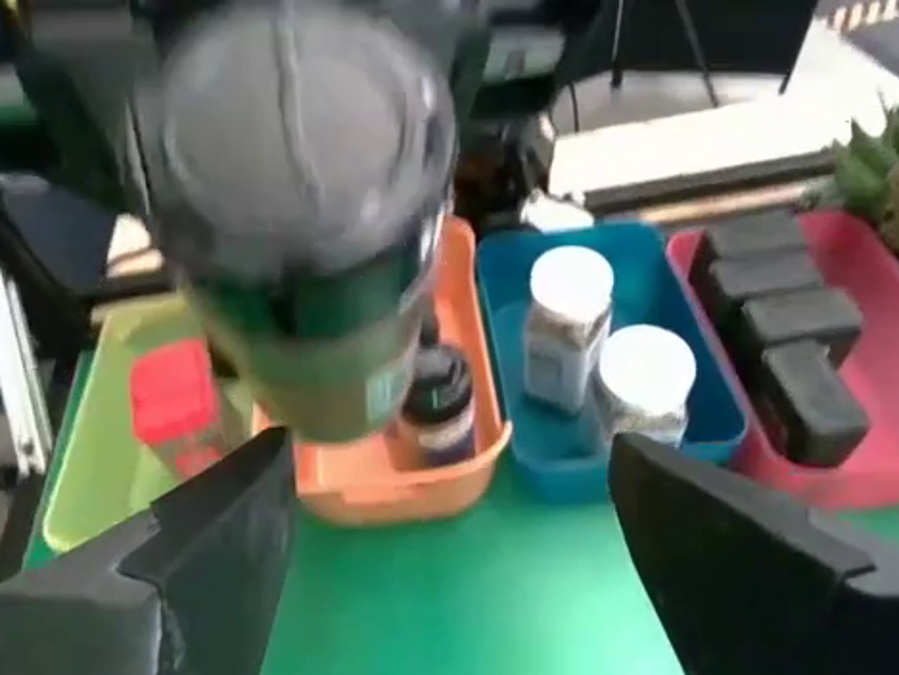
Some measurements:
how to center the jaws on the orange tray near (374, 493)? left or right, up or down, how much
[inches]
0.9 inches to the left and 5.4 inches down, roughly.

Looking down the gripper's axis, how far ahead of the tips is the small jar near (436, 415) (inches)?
Something like 7.8 inches.

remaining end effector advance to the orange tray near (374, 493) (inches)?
Roughly 7.7 inches.

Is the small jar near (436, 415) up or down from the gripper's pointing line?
In the end effector's frame, the vertical direction toward the small jar near (436, 415) is down.

